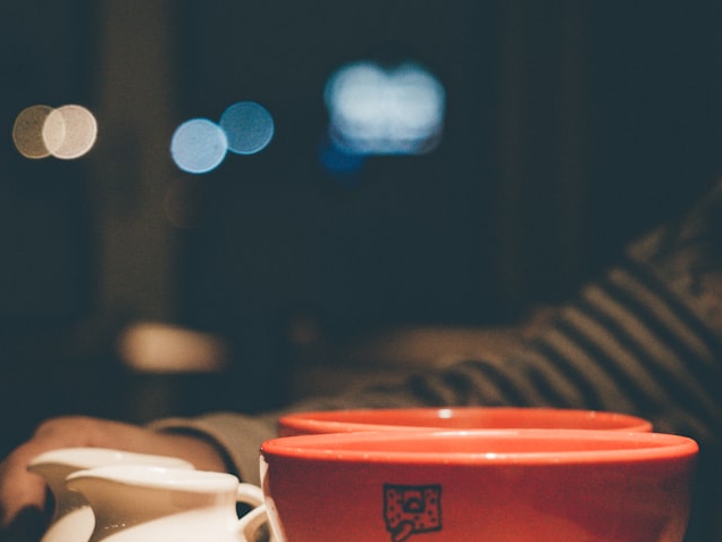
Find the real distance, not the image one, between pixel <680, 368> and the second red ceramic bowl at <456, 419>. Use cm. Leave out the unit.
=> 27.7
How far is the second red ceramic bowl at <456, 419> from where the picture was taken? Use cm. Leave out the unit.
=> 83.1
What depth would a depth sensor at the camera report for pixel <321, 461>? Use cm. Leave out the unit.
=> 63.8
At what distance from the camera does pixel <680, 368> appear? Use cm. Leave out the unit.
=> 107.6
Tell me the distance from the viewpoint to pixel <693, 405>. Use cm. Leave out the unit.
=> 107.6
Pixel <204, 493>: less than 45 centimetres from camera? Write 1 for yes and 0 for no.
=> 0
